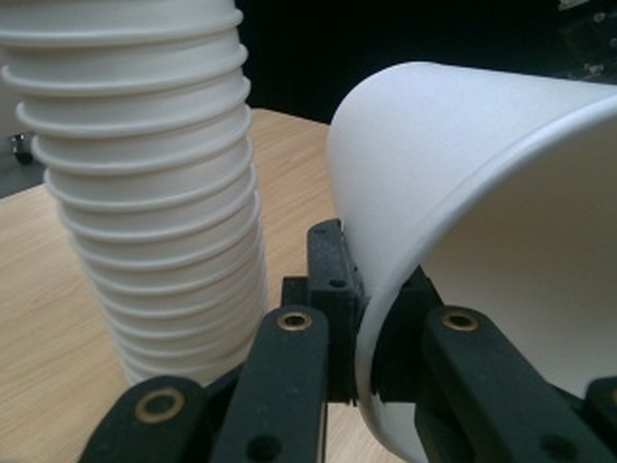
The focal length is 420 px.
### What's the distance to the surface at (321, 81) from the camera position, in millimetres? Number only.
1300

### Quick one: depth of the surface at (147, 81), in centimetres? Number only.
13.5

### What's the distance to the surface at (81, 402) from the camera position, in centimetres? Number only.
24.1

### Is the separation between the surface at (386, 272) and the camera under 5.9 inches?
yes

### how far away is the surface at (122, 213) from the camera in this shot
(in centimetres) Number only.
15.8

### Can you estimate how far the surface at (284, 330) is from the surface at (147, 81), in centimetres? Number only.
10.4

